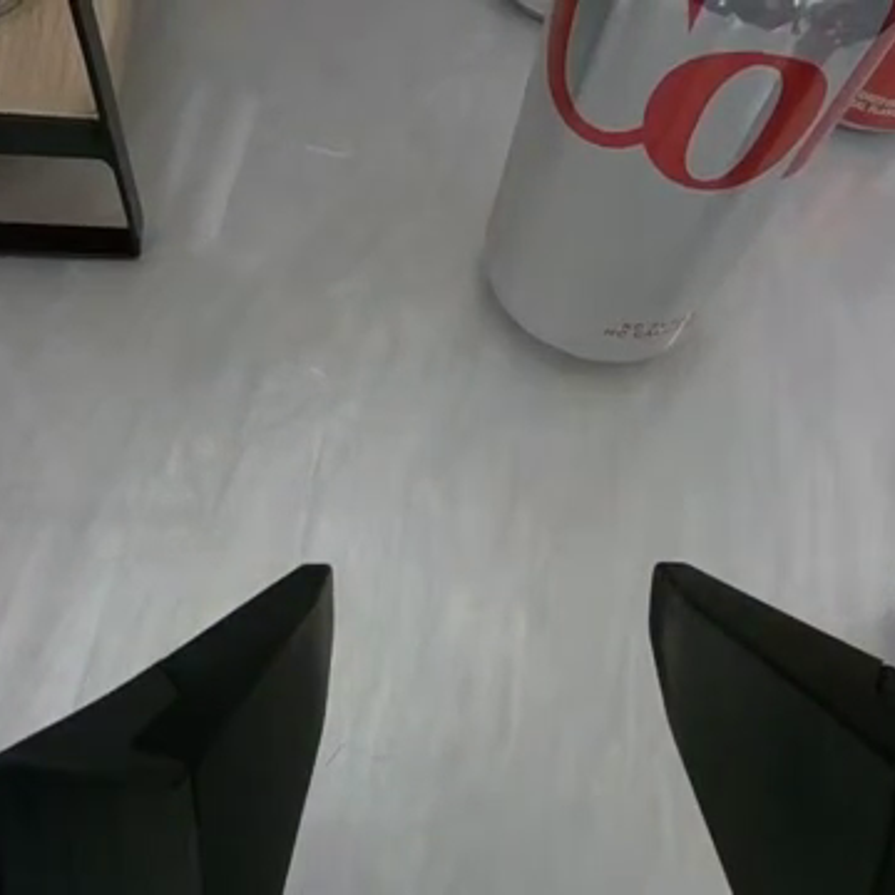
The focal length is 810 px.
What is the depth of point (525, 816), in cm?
16.7
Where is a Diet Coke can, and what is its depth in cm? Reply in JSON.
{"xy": [689, 90], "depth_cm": 14.2}
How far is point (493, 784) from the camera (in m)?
0.169
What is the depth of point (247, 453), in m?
0.197
